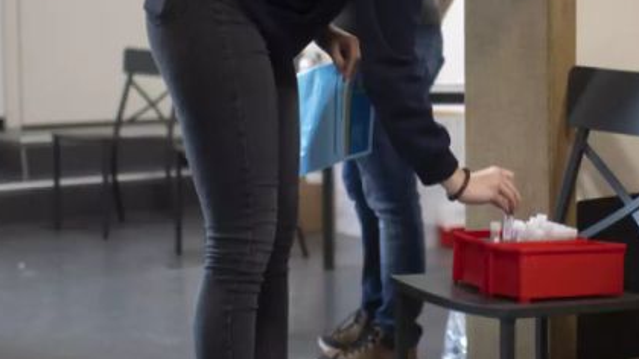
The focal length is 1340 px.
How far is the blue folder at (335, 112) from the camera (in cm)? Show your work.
Edge pixels: (331, 62), (331, 168)
Real size ~ 22.3 cm
Apparent size = 168 - 62 = 106 px
Distance from the camera = focal length * real size / apparent size = 1340 * 22.3 / 106 = 281.9 cm
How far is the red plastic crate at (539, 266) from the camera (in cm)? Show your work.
Edge pixels: (453, 262), (624, 277)
Real size ~ 25.4 cm
Apparent size = sqrt((624 - 453)**2 + (277 - 262)**2) = 172 px
Distance from the camera = focal length * real size / apparent size = 1340 * 25.4 / 172 = 197.9 cm
